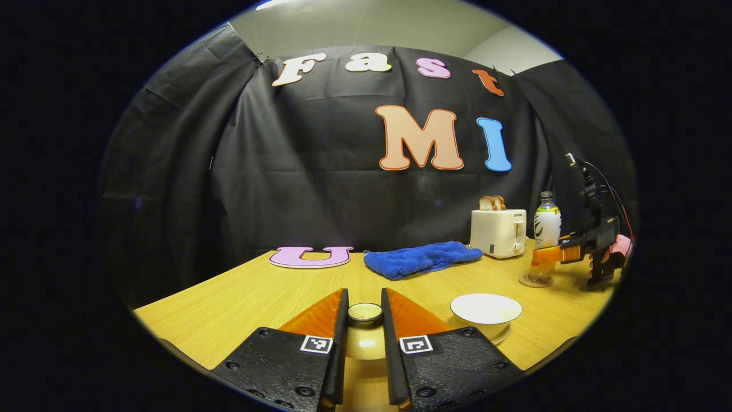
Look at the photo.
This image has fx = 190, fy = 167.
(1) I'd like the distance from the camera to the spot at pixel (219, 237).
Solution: It's 55.9 cm away.
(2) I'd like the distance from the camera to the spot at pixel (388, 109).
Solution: About 63.4 cm from the camera.
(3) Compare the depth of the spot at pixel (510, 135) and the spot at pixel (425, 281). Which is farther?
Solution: The spot at pixel (510, 135), I'd say.
